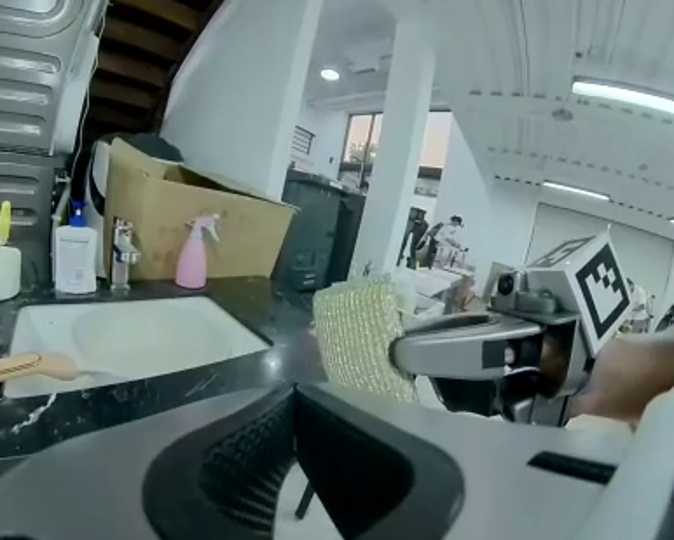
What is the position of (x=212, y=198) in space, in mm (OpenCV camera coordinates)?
(-342, -201, 664)

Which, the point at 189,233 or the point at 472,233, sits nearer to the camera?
the point at 189,233

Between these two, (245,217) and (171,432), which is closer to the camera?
(171,432)

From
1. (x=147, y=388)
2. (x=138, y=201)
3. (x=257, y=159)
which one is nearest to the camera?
(x=147, y=388)

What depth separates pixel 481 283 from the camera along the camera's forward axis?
593.6 cm

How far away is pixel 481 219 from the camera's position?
18.479 feet

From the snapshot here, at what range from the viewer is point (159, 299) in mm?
545

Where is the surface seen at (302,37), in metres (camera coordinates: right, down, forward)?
(-0.113, -1.086, 0.986)

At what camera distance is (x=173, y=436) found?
0.060 m

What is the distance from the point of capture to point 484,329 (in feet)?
0.600

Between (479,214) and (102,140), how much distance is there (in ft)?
20.960

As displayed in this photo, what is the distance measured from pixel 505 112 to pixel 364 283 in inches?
156.39

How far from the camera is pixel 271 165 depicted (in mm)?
1092

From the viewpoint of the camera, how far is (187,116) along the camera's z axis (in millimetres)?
1612

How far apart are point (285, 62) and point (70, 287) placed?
4.099 feet

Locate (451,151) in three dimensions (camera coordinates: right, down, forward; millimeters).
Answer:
(2421, -2398, 5132)

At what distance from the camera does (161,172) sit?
946 mm

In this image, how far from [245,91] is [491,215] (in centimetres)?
605.6

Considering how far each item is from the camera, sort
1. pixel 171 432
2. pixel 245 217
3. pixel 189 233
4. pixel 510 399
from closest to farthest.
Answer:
pixel 171 432 → pixel 510 399 → pixel 189 233 → pixel 245 217

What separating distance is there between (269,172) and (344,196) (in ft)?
2.533

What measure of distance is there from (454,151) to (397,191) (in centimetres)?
442.9

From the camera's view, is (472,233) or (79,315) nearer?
(79,315)

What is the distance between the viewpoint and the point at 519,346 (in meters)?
0.176
